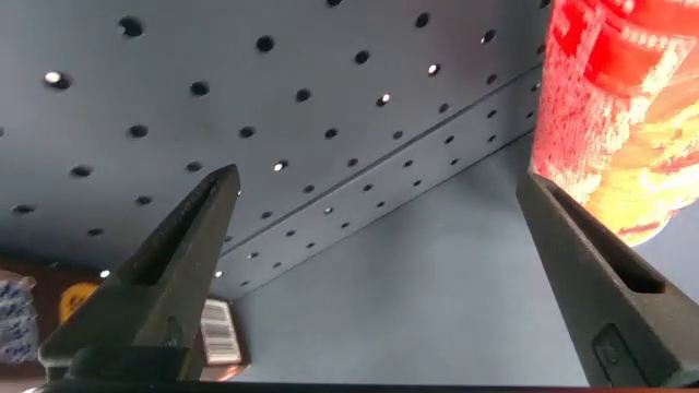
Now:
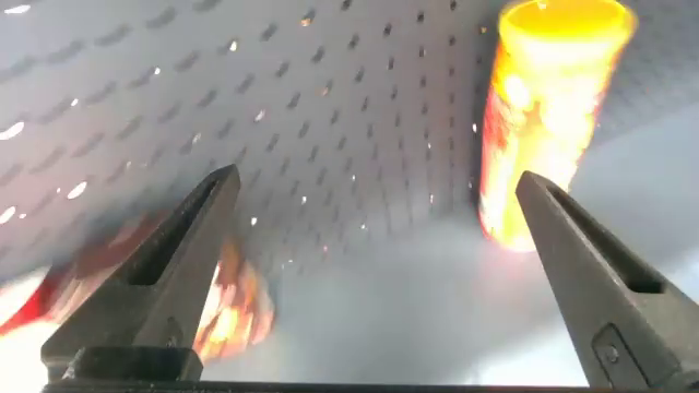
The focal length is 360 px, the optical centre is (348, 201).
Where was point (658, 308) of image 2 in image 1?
on the gripper
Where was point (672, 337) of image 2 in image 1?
on the gripper
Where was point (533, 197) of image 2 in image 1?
on the gripper
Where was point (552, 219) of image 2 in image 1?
on the gripper
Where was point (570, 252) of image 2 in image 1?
on the gripper
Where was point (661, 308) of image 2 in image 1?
on the gripper
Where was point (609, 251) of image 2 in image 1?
on the gripper
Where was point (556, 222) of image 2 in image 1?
on the gripper
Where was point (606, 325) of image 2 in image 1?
on the gripper
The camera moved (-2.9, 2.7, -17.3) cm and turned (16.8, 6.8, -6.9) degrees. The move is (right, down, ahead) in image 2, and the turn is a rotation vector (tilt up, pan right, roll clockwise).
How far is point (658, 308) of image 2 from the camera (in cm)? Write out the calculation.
Same point in image 1: it moves with the camera, so can't triangulate
Depth by eye ≈ 7.1 cm
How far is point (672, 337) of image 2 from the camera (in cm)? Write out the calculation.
Same point in image 1: it moves with the camera, so can't triangulate
Depth by eye ≈ 6.6 cm
